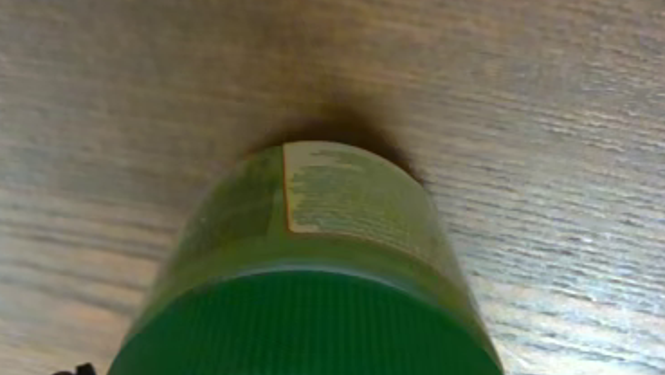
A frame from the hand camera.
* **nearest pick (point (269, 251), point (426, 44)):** point (269, 251)
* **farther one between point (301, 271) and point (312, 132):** point (312, 132)
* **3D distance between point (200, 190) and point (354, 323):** 8 cm
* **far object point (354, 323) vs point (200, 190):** point (200, 190)
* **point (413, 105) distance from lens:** 14 cm
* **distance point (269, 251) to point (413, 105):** 7 cm
